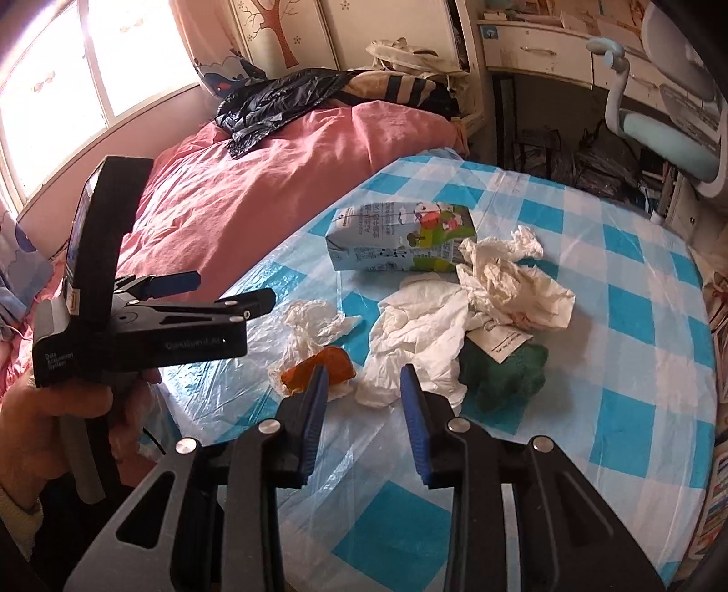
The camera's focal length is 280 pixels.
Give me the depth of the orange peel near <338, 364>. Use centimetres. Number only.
16.8

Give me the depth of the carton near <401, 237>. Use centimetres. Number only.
22.0

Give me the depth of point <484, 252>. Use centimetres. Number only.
17.4

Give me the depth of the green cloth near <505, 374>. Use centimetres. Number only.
14.0

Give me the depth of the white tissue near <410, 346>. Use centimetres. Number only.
17.2

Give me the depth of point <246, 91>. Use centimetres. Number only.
88.9

